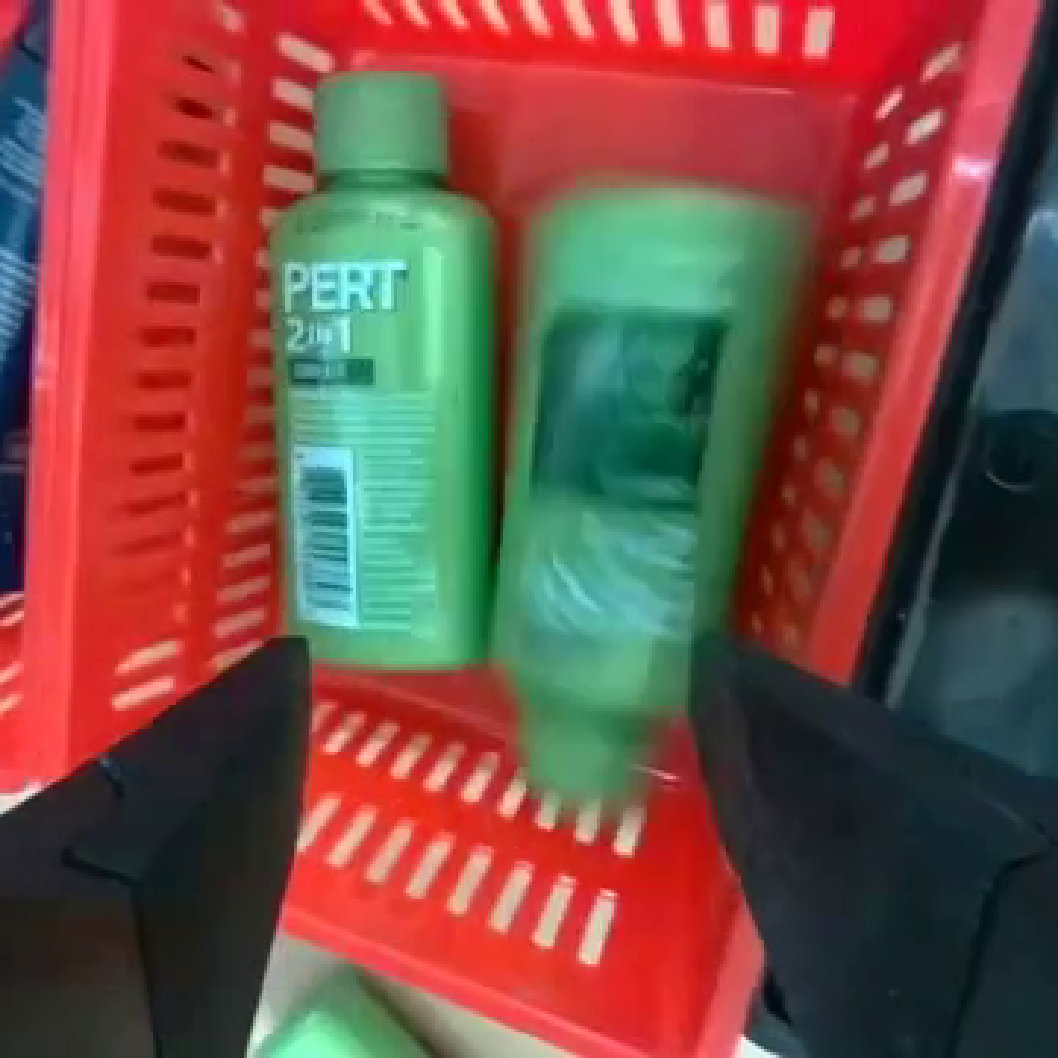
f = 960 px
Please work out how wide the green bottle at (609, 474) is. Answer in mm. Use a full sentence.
Measured across, the green bottle at (609, 474) comes to 35 mm.
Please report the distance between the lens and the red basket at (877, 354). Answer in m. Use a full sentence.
The red basket at (877, 354) has a depth from the camera of 0.107 m.
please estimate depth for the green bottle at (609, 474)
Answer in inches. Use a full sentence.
Relative to the camera, the green bottle at (609, 474) sits at a depth of 5.5 in.
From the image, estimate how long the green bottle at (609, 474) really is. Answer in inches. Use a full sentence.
The longest side of the green bottle at (609, 474) is approximately 4.1 in.
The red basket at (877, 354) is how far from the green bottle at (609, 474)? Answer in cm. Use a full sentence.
Measured in 3D, the distance from the green bottle at (609, 474) to the red basket at (877, 354) is 4.3 cm.
